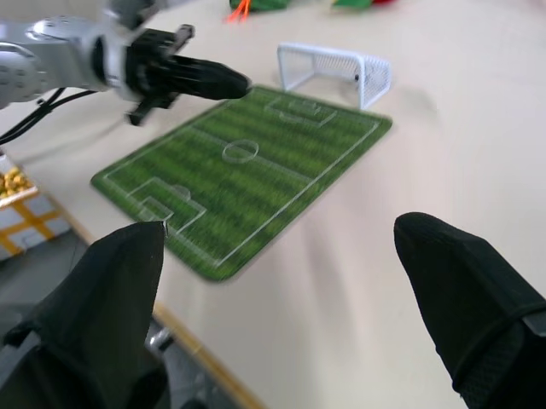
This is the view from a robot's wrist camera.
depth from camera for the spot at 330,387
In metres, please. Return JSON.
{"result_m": 0.165}

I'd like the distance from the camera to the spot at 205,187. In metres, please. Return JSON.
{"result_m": 0.297}

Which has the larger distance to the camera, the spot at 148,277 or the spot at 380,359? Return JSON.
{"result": "spot at 380,359"}

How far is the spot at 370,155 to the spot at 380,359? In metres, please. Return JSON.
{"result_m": 0.178}

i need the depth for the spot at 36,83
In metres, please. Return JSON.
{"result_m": 0.314}

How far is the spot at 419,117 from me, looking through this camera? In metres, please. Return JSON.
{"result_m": 0.332}

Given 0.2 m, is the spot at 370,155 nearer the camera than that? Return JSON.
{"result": false}

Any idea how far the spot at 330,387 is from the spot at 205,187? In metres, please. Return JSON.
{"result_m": 0.189}

